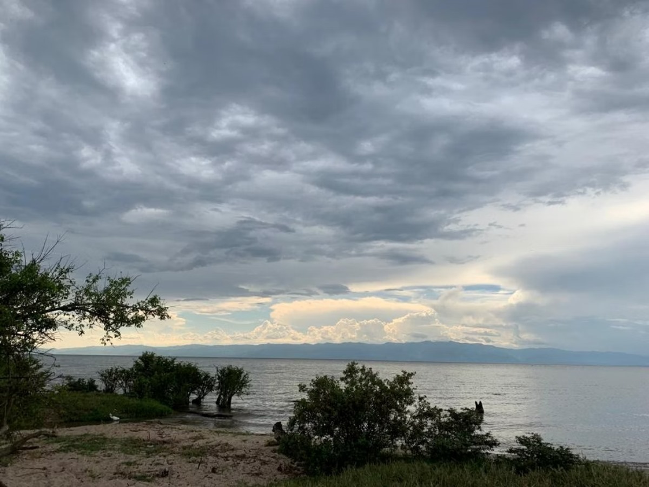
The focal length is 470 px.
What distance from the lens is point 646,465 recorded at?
81.1 feet

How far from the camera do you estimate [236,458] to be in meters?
17.8

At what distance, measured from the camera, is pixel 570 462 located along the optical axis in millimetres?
12758

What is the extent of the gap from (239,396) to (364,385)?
3546 cm

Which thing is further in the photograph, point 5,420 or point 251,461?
point 251,461

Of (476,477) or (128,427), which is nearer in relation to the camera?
(476,477)

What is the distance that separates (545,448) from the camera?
13.2m

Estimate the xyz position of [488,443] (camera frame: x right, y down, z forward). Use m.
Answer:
(5.19, 6.34, 14.97)

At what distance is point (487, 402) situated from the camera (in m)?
65.6

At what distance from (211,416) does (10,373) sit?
2983cm

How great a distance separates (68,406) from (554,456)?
2515cm

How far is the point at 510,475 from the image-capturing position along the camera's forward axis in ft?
37.2

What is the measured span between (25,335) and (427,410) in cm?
1281

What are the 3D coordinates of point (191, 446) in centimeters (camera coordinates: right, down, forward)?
(-563, 859, 2000)

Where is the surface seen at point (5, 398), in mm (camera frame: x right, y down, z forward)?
(-6698, 3250, 9891)

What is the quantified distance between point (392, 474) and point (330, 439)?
16.3ft

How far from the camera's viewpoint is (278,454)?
18.8 m

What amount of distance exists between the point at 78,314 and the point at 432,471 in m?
9.49

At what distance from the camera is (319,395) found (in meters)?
16.7

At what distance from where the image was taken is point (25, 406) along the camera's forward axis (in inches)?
412

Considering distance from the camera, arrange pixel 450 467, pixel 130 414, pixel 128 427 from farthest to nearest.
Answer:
pixel 130 414, pixel 128 427, pixel 450 467

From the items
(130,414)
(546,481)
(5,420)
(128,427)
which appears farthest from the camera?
(130,414)

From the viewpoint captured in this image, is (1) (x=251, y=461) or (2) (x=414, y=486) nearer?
(2) (x=414, y=486)
